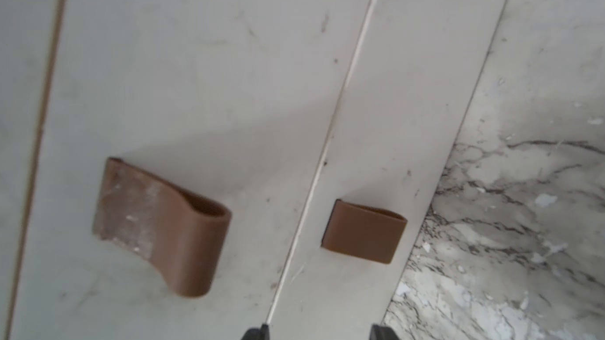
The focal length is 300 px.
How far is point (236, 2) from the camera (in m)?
0.07
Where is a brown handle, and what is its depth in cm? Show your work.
Location: (365, 231)
Edges: (358, 257), (370, 207)
Apparent size = √((370 - 358)² + (257 - 207)²) = 51 px
Real size ≈ 2.1 cm
Distance from the camera = focal length × real size / apparent size = 300 × 2.1 / 51 = 12.4 cm
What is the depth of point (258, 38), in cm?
8.1
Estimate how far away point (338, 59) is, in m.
0.10
